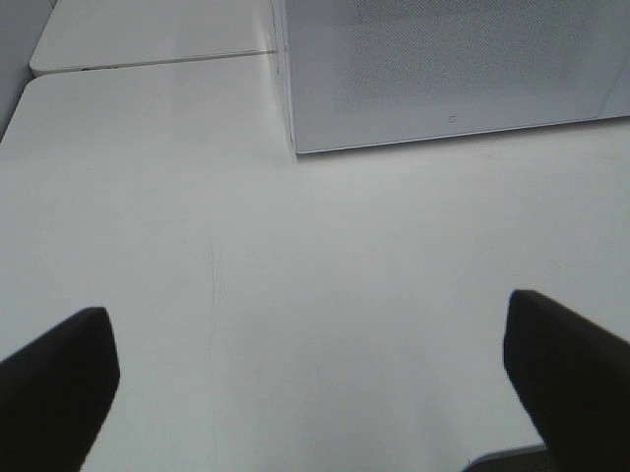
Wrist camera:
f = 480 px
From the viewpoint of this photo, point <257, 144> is 591 mm away.
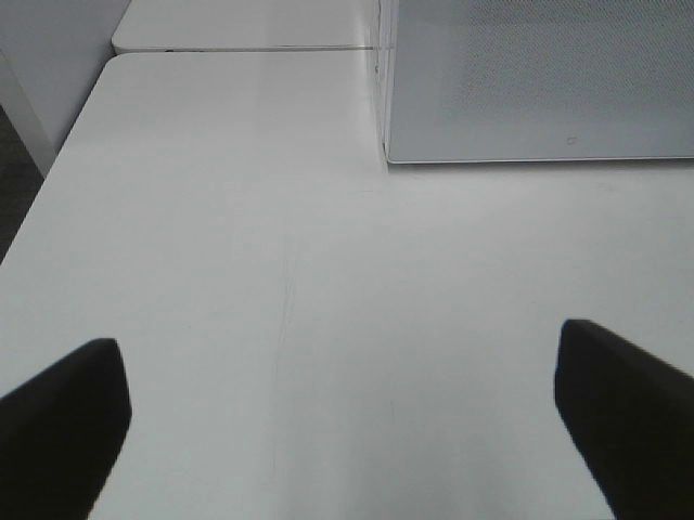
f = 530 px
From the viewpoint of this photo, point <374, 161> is 573 mm away.
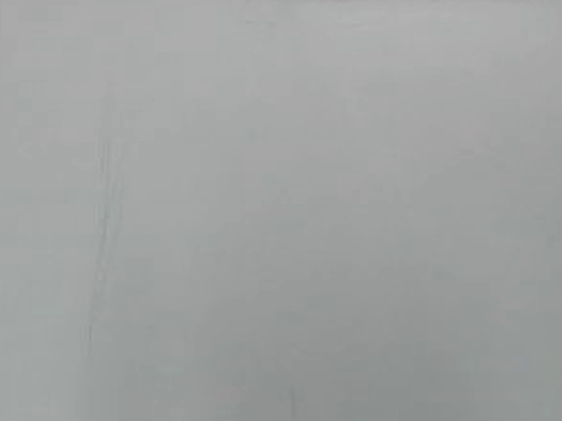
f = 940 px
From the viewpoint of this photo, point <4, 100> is 490 mm away.
